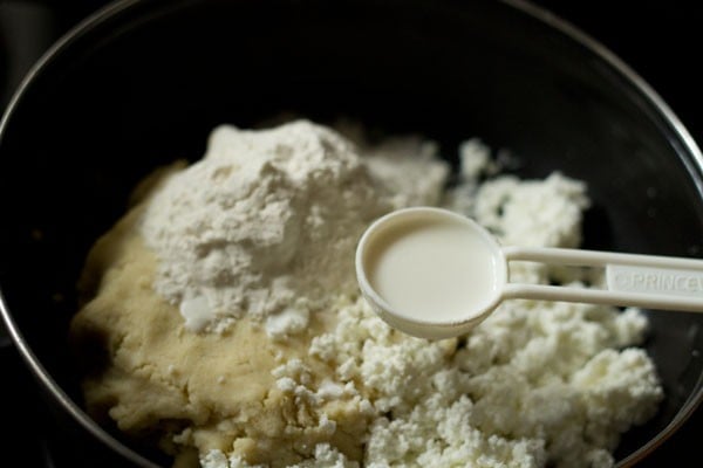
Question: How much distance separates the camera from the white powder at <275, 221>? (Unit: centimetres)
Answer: I'd say 40.2 centimetres.

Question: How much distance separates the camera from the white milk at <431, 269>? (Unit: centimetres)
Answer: I'd say 39.3 centimetres.

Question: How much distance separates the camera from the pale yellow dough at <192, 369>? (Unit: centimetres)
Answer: I'd say 38.7 centimetres.

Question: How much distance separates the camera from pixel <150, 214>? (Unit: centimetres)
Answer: I'd say 42.5 centimetres.

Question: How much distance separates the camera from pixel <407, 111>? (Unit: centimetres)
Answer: I'd say 49.2 centimetres.

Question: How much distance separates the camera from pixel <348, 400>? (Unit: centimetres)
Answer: I'd say 38.8 centimetres.

